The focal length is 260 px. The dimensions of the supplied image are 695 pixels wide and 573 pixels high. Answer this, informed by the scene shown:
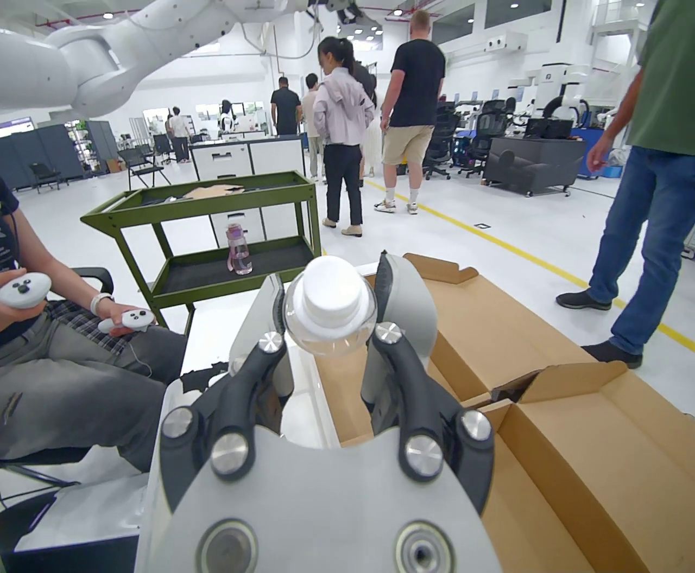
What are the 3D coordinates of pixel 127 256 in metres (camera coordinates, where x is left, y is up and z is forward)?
(0.673, 0.065, 0.817)

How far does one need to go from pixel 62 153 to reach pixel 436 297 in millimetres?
7083

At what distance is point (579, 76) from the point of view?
254.6 centimetres

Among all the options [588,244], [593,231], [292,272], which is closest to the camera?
[292,272]

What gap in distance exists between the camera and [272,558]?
4.3 centimetres

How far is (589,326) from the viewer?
1217mm

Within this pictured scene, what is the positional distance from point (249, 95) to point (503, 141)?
5404mm

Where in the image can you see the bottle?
(331,310)

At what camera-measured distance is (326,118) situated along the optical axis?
6.453 feet

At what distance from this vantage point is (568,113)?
2724 mm

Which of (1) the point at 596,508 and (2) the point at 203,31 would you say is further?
(2) the point at 203,31

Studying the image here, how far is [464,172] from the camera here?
14.052 ft

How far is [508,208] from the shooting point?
8.936 feet

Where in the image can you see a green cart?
(216,216)

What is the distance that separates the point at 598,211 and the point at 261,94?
6.539m

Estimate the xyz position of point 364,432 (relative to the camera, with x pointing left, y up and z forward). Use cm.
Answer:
(-3.8, -21.9, 35.9)

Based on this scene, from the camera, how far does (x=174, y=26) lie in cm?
38.0

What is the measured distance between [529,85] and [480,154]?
3.281 feet

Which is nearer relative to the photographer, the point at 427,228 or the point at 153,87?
the point at 427,228
